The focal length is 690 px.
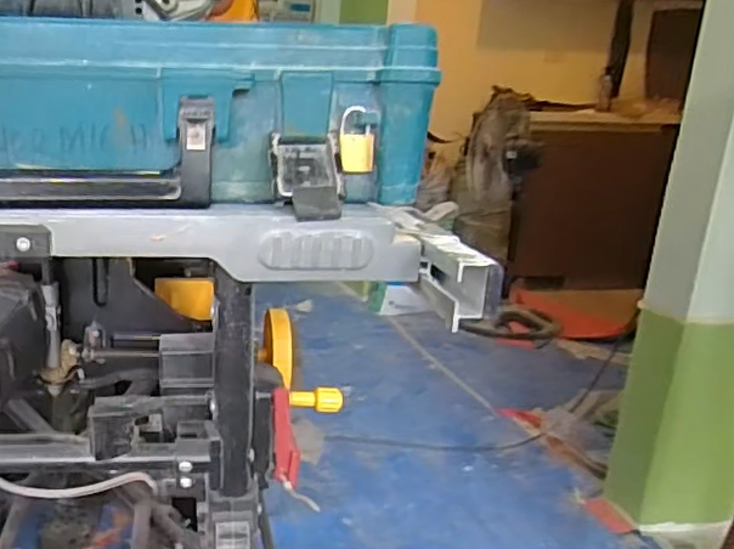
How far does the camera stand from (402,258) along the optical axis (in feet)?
1.474

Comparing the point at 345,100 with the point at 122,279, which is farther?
the point at 122,279

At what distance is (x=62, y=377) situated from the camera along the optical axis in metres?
0.678

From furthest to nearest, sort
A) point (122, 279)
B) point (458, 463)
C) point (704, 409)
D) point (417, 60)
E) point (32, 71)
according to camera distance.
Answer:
point (458, 463)
point (704, 409)
point (122, 279)
point (417, 60)
point (32, 71)

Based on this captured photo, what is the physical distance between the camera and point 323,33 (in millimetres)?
454

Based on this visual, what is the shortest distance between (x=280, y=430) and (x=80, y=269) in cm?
30.9

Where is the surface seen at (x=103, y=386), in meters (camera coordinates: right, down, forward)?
(-0.301, 0.128, 0.740)

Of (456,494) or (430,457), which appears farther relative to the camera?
(430,457)

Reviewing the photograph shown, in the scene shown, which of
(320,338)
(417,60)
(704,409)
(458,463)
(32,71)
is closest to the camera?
(32,71)

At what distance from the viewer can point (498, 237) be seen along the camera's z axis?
9.692 ft

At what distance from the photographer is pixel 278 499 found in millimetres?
1659

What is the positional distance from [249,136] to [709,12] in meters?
1.372

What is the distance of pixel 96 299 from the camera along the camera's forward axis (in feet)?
2.317

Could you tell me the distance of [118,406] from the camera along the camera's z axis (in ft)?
1.506

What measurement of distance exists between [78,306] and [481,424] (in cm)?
169.8

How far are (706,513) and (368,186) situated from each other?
1551 millimetres

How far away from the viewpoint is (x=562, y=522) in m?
1.692

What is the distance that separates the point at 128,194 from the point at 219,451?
0.621ft

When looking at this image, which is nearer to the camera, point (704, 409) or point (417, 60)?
point (417, 60)

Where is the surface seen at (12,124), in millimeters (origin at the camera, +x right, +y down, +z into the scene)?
(-225, -96, 406)

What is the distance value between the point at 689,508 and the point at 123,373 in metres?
1.452

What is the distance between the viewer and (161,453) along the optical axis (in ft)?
1.522

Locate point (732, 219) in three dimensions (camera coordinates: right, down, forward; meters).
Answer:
(0.676, -0.101, 1.520)
